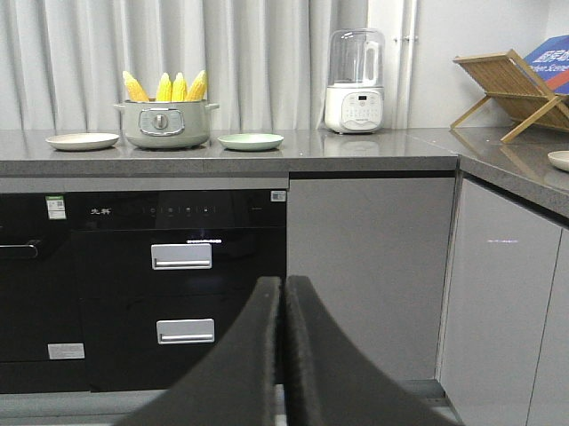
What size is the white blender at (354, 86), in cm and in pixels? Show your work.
Real size ≈ 36.2 cm
Endpoints: (353, 133), (356, 30)
Apparent size = √((356 - 353)² + (133 - 30)²) = 103 px
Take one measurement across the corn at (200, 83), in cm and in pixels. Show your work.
Real size ≈ 9.2 cm
Endpoints: (192, 100), (206, 72)
Apparent size = √((206 - 192)² + (100 - 72)²) = 31 px
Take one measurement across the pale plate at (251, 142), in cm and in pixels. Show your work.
Real size ≈ 17.4 cm
Endpoints: (220, 142), (281, 142)
Apparent size = 281 - 220 = 61 px
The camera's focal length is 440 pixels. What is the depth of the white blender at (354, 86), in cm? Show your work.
Distance from the camera = focal length × real size / apparent size = 440 × 36.2 / 103 = 154.6 cm
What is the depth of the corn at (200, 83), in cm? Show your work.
Distance from the camera = focal length × real size / apparent size = 440 × 9.2 / 31 = 130.6 cm
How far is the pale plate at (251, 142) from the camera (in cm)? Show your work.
Distance from the camera = focal length × real size / apparent size = 440 × 17.4 / 61 = 125.5 cm
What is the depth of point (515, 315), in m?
0.952
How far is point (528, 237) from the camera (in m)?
0.901
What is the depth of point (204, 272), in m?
1.254
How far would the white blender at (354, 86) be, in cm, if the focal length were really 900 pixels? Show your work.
Distance from the camera = focal length × real size / apparent size = 900 × 36.2 / 103 = 316.3 cm
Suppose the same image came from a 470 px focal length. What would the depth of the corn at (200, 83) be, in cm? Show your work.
Distance from the camera = focal length × real size / apparent size = 470 × 9.2 / 31 = 139.5 cm
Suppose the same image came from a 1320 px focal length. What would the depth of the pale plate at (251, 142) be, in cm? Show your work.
Distance from the camera = focal length × real size / apparent size = 1320 × 17.4 / 61 = 376.5 cm
